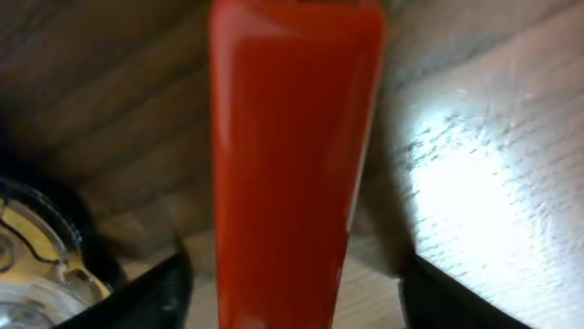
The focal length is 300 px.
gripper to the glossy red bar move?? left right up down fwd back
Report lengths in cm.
0.2 centimetres to the right, 6.8 centimetres up and 1.9 centimetres back in the hand's frame.
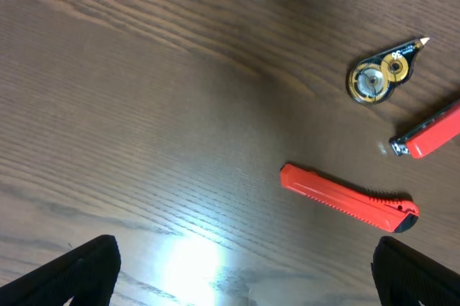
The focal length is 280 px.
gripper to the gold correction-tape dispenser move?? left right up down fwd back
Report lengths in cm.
14.1 centimetres to the right, 2.4 centimetres up and 21.6 centimetres forward in the hand's frame.
